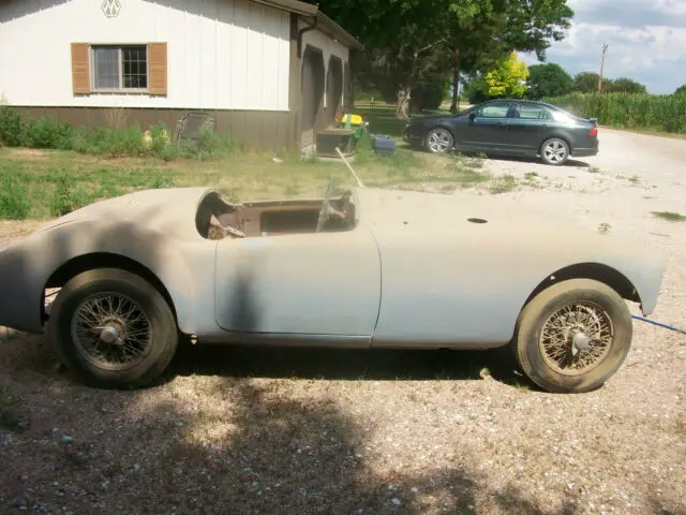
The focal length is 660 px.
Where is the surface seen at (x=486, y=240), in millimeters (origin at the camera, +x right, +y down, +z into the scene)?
(773, -90, 3580)

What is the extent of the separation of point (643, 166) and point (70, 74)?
1468cm

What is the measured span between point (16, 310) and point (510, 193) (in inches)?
365

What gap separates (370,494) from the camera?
2.84 m

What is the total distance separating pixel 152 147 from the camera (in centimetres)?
1375

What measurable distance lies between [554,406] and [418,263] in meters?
1.15

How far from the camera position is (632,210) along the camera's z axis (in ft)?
34.5

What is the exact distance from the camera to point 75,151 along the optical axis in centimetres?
1404

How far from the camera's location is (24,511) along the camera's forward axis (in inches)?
102

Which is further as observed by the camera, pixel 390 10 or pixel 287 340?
pixel 390 10

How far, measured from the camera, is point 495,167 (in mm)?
15258

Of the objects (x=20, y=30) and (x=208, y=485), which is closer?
(x=208, y=485)

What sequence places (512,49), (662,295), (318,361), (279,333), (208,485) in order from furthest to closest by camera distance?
(512,49)
(662,295)
(318,361)
(279,333)
(208,485)

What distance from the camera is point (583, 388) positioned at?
3.84m

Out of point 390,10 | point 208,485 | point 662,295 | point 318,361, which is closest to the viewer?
point 208,485

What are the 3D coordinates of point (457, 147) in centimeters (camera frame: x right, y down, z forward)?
(297, -286, 1725)

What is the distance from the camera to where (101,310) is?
3523 millimetres

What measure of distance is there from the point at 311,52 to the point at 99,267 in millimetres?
13557

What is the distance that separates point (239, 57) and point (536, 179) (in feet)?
22.2

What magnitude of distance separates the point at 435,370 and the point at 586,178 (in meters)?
11.5

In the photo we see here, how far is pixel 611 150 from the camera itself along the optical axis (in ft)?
74.8

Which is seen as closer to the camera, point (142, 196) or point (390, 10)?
point (142, 196)

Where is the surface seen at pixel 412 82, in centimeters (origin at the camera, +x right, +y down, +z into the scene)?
(394, -999, 3778)
